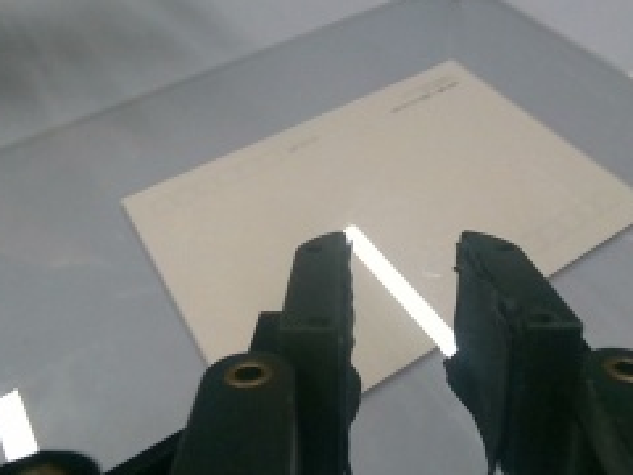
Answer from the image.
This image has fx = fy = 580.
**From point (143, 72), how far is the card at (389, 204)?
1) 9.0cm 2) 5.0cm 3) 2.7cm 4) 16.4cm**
4)

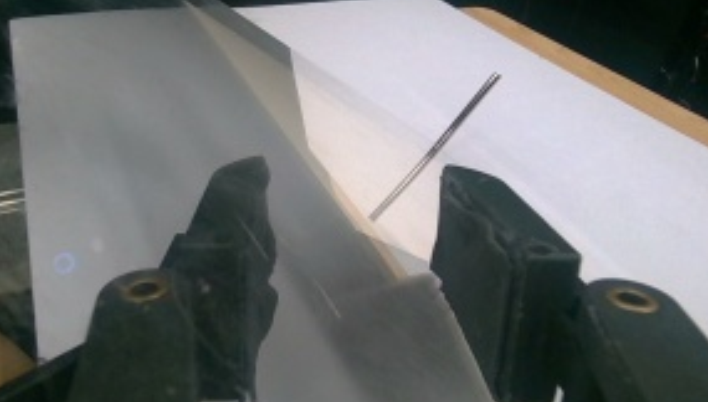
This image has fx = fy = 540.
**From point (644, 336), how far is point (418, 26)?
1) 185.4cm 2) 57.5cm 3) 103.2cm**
2)

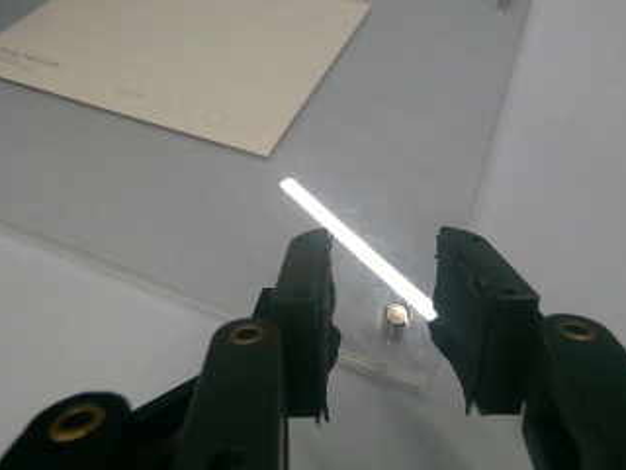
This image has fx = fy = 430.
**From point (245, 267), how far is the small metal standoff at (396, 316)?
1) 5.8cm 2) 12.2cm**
1)

